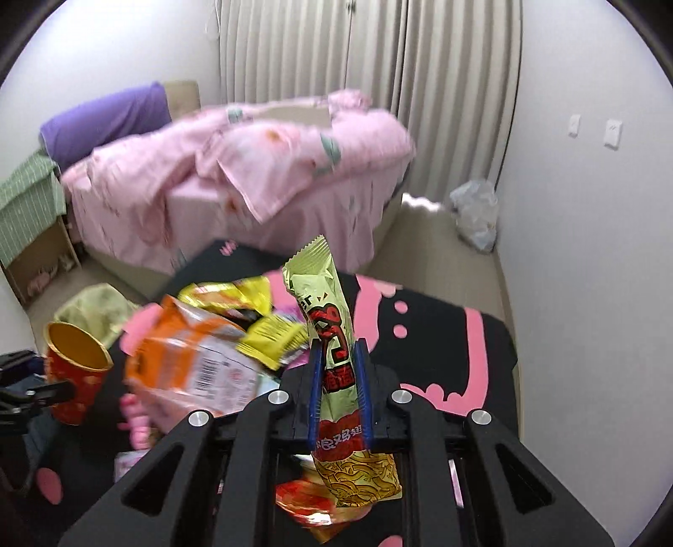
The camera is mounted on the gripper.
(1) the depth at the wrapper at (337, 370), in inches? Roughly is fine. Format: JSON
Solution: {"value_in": 4}
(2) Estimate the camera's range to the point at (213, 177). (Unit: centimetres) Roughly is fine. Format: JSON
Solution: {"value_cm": 46}
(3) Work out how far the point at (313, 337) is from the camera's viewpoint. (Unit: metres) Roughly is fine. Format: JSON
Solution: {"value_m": 0.11}
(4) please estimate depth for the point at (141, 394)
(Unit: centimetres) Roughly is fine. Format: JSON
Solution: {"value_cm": 15}
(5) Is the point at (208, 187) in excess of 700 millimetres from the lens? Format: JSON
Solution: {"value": false}
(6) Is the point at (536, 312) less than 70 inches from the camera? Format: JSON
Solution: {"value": true}
